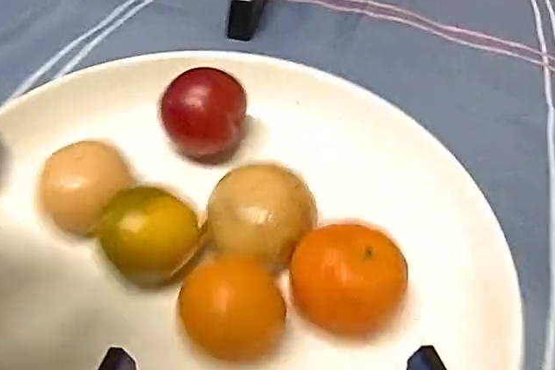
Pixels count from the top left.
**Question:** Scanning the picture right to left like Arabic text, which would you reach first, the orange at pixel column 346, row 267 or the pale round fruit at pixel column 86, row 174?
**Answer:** the orange

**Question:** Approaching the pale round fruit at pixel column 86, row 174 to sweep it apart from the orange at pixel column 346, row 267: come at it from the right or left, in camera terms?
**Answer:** right

